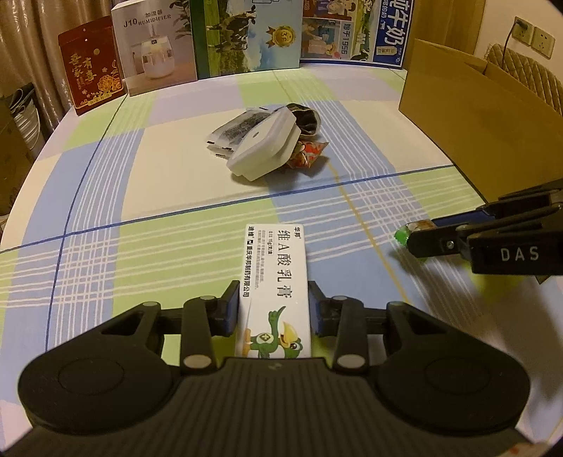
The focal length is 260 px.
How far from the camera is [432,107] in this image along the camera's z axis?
29.1 centimetres

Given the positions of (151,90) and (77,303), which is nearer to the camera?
(77,303)

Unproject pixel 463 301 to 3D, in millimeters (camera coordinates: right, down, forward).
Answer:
(159, 66, 172)

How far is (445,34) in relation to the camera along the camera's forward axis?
54.5 centimetres

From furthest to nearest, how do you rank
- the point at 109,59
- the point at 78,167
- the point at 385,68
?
the point at 385,68
the point at 109,59
the point at 78,167

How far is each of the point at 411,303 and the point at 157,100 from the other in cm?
45.0

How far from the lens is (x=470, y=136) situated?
0.24m

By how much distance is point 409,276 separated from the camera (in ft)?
0.62

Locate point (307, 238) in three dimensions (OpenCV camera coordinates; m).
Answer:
(0.026, 0.012, 0.213)

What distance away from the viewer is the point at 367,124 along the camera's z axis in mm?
330

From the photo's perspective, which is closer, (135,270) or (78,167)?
(135,270)

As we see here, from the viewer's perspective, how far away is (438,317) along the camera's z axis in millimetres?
166

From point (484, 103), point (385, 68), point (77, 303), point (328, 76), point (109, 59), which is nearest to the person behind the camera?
point (77, 303)

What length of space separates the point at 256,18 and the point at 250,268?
440 millimetres

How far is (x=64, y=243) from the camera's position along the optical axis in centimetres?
20.1

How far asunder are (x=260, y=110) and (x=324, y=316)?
267 mm

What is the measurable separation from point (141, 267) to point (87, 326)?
69 mm

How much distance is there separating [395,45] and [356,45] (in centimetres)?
10.6

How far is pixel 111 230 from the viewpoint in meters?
0.21

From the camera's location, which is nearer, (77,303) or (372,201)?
(77,303)

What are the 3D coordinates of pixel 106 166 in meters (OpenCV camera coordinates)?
(-0.208, -0.071, 0.270)

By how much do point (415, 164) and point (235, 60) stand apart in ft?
1.18

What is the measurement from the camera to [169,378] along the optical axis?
0.05 m
